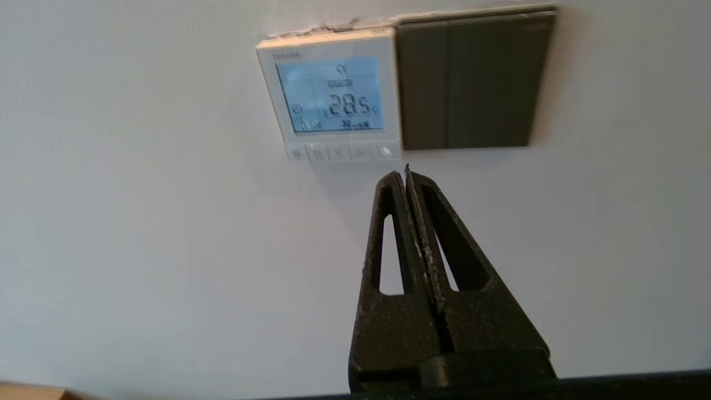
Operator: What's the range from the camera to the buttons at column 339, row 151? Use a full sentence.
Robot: The picture puts the buttons at column 339, row 151 at a depth of 247 millimetres.
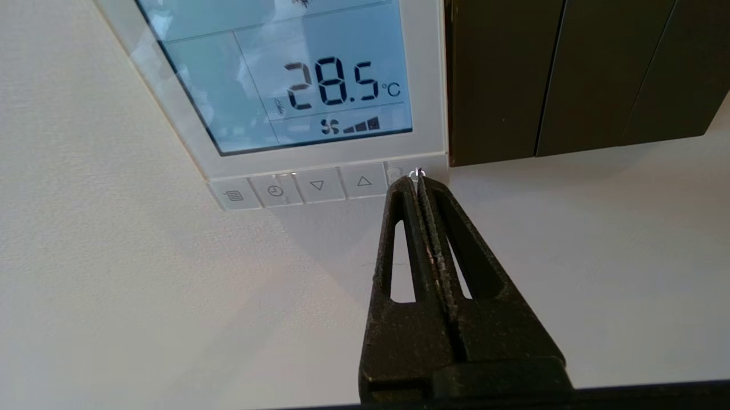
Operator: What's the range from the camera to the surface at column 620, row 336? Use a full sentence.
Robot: The picture puts the surface at column 620, row 336 at a depth of 204 millimetres.
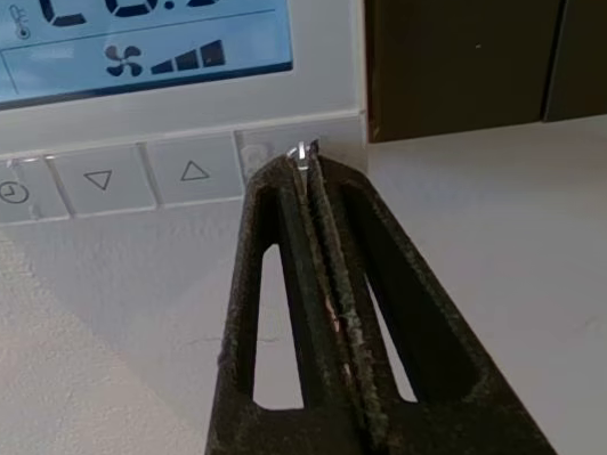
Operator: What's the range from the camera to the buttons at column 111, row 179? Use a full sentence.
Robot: The picture puts the buttons at column 111, row 179 at a depth of 124 millimetres.
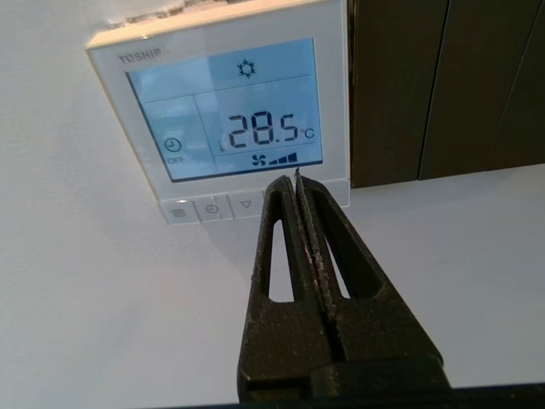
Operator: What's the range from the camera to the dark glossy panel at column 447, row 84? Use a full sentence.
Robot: The picture puts the dark glossy panel at column 447, row 84 at a depth of 141 millimetres.
